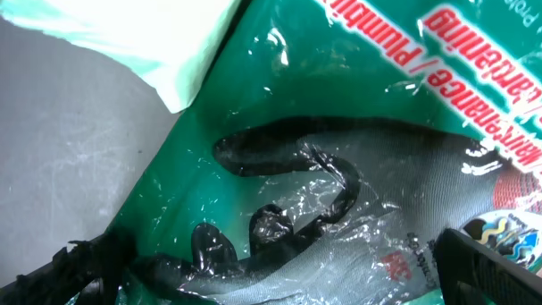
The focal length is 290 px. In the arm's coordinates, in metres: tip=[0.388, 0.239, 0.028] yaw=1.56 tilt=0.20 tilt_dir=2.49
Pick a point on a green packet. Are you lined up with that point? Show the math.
Green packet: pixel (371, 133)
Going straight down, the gripper lands at: (283, 247)
Offset right in the picture ≈ 0.026 m
Offset up in the picture ≈ 0.038 m
Picture right, in the arm's axes = (cos(yaw), sin(yaw)) = (cos(1.56), sin(1.56)) = (0.011, 1.000)
Picture up, in the arm's axes = (-sin(yaw), cos(yaw)) = (-1.000, 0.011)
Move = offset right · picture right + offset up · picture up = 0.026 · (0.011, 1.000) + 0.038 · (-1.000, 0.011) = (-0.038, 0.026) m
Goal = tip + move = (0.388, 0.239) + (-0.038, 0.026) = (0.350, 0.265) m
Length of the move = √((-0.038)² + 0.026²) = 0.046 m
Lined up (within 0.02 m)? 0.046 ≥ 0.02, so no
